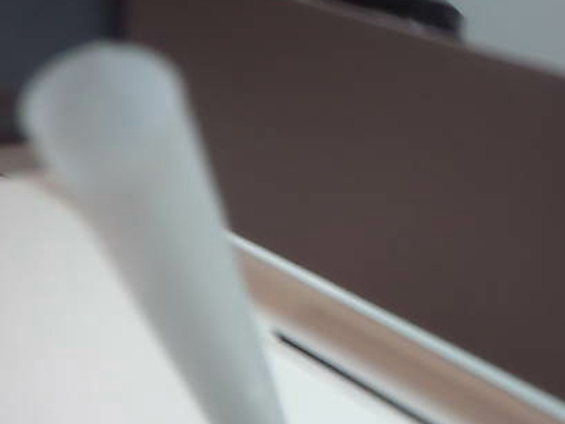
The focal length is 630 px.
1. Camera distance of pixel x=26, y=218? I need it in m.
Maybe 0.895 meters.
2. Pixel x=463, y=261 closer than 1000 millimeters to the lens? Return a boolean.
true
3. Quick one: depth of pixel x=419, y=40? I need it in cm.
Depth: 65.2 centimeters.
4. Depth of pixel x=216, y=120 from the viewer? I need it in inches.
Looks like 33.8 inches.
